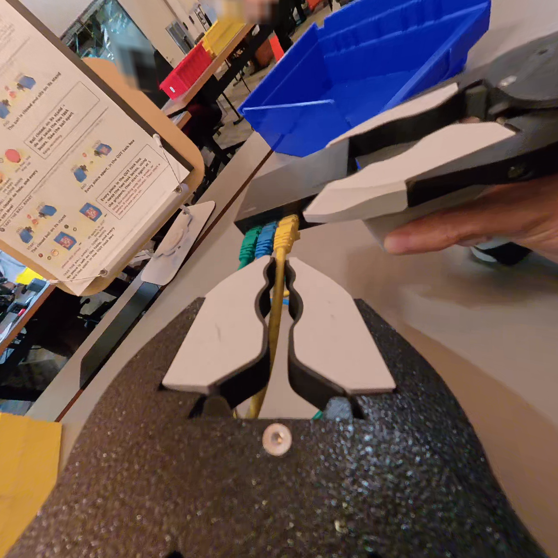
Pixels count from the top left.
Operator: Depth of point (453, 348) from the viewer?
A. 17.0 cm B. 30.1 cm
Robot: A
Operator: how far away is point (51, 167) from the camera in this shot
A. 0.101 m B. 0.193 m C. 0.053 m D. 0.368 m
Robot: D
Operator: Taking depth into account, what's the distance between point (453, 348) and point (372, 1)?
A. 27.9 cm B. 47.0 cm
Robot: B
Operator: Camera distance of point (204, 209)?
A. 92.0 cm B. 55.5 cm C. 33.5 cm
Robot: B
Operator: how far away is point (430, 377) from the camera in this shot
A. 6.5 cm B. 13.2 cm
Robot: A
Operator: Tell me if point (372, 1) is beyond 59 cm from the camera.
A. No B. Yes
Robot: A
